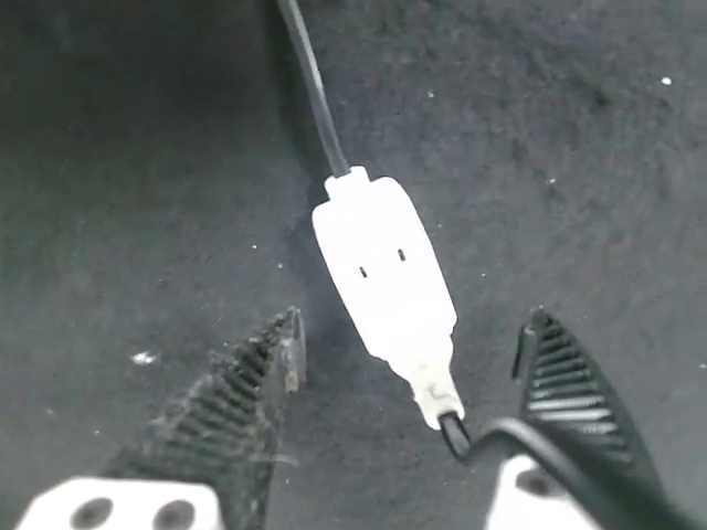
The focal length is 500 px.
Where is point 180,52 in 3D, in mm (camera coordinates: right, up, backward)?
(-42, 52, -126)

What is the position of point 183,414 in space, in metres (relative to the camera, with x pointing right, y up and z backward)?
(-0.030, -0.028, -0.091)

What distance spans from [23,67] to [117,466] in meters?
0.098

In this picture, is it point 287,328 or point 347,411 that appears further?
point 347,411

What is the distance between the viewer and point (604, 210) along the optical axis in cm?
17.2

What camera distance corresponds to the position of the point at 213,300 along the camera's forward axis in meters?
0.154

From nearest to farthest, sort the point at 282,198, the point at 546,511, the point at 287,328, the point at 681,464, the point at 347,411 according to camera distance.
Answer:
the point at 546,511 < the point at 287,328 < the point at 282,198 < the point at 347,411 < the point at 681,464

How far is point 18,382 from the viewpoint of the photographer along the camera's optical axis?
15.2cm

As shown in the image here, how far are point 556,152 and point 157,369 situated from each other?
0.144 m

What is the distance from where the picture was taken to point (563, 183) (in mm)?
164

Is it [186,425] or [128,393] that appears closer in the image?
[186,425]

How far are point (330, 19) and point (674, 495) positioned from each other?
277 millimetres

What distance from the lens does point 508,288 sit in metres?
0.177

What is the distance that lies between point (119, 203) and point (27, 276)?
3.4 cm

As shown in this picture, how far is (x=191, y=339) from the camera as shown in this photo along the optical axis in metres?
0.158

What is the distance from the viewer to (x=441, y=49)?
5.46 inches

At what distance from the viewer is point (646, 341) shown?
20.2cm
